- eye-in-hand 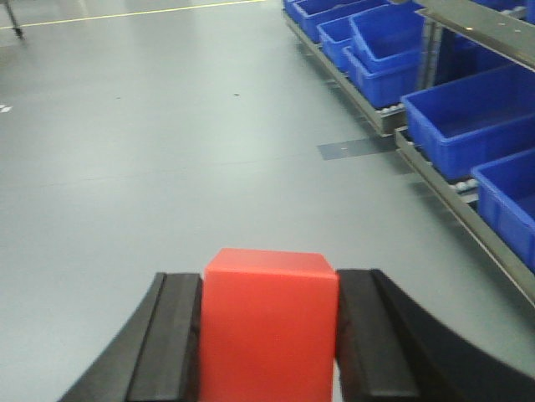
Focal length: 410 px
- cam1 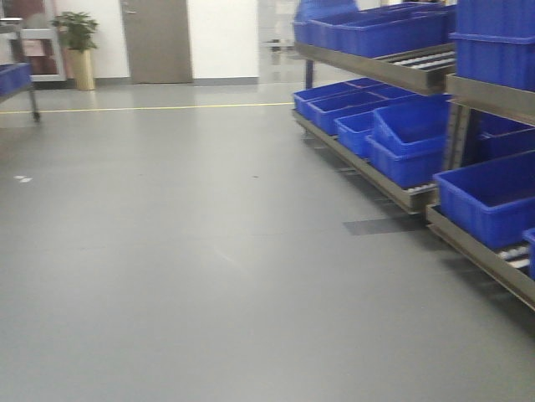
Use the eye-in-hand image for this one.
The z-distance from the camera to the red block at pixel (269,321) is 0.11m.
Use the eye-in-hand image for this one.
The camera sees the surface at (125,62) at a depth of 2.92m.
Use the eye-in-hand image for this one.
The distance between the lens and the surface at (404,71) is 1.62m.
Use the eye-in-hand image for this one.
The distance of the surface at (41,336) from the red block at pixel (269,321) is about 1.40m.
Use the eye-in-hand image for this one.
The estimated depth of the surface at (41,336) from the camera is 1.25m.
